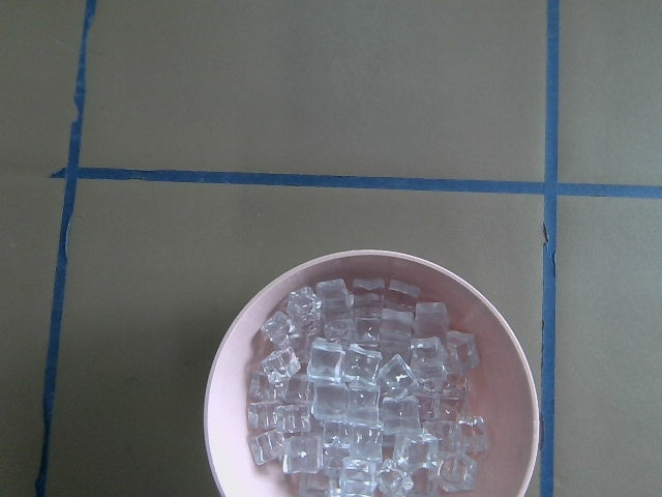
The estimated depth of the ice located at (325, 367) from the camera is thirty-four centimetres.
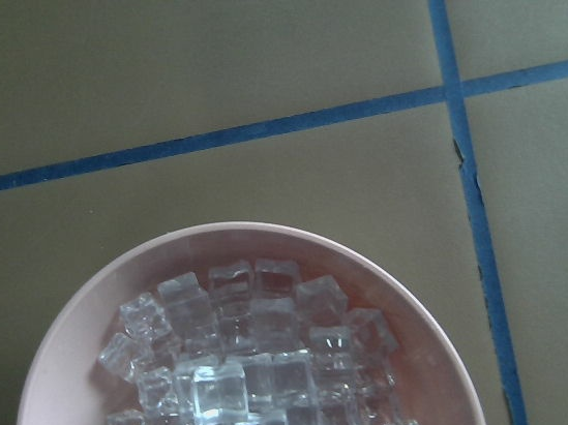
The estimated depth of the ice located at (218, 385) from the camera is twenty-four centimetres.
